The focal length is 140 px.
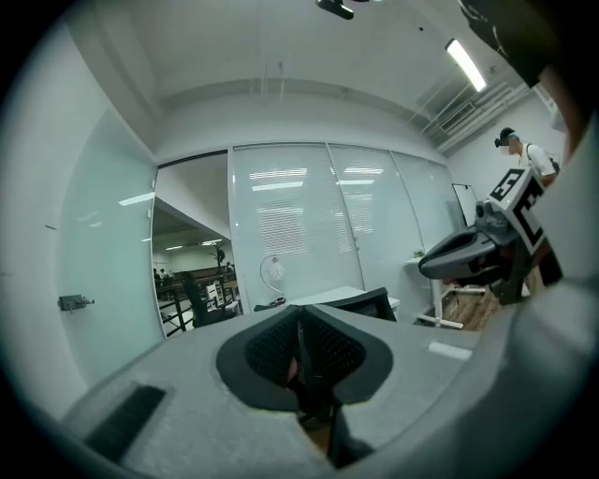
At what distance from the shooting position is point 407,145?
176.3 centimetres

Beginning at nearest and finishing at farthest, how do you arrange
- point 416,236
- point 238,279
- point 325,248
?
1. point 238,279
2. point 325,248
3. point 416,236

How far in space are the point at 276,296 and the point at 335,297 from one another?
0.481m

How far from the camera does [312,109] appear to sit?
59.98 inches

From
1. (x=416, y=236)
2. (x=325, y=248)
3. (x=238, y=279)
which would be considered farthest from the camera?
(x=416, y=236)

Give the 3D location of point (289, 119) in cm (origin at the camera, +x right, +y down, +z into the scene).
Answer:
(-12.2, -146.9, 143.4)

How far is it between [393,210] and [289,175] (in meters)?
1.238

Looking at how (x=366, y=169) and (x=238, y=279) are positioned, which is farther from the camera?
(x=366, y=169)

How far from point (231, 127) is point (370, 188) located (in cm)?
173.9

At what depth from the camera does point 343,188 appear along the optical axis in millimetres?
1384

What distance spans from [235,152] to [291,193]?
762 mm

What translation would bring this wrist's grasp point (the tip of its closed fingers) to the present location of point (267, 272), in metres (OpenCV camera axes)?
(-0.277, 0.233, 1.030)

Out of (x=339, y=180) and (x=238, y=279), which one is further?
(x=339, y=180)

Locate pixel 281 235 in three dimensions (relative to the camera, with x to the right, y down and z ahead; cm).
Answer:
(-15.8, -2.7, 121.1)

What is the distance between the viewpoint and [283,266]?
1170 millimetres

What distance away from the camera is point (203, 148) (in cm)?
120.1

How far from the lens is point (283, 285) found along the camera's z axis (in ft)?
3.747

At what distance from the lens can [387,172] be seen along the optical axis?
5.081 feet

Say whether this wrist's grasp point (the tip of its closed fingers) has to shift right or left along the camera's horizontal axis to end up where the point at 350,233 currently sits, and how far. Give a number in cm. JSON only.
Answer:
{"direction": "right", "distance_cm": 48.3}

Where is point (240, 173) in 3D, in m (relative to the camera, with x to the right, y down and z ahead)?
(-0.576, -0.630, 1.240)

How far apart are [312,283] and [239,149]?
153.3cm

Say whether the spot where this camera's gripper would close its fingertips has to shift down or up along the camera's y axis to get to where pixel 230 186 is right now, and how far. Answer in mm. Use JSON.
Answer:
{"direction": "up", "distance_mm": 540}

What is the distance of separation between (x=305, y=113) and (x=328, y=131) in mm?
410

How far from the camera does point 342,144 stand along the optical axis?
4.849 ft

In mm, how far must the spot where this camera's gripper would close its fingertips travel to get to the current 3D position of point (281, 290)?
1104

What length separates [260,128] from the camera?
1348mm
